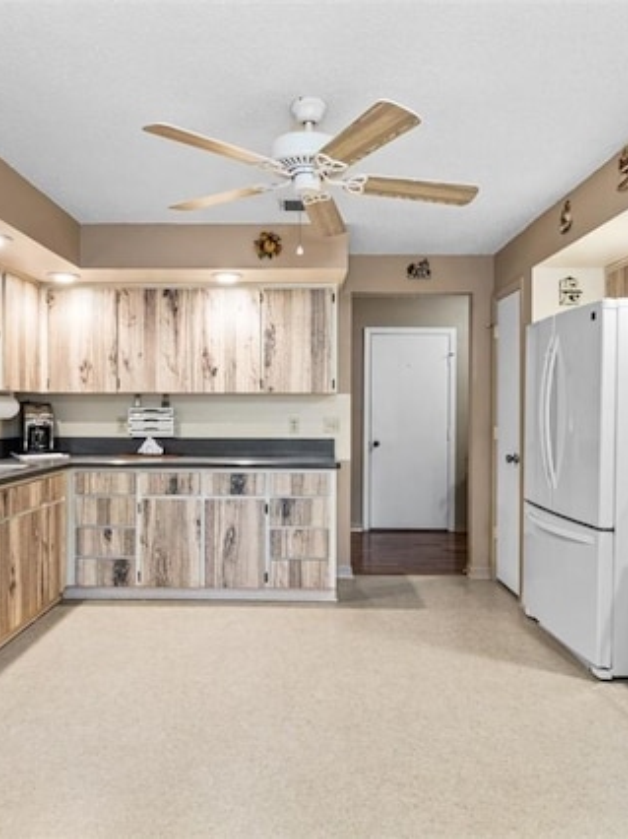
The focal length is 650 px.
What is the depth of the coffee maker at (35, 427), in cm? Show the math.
Edge pixels: (37, 401), (37, 453)
Physical size ≈ 36.8 cm
Size in the image = 453 - 401 = 52 px
Depth = focal length * physical size / size in the image = 650 * 36.8 / 52 = 460.0 cm
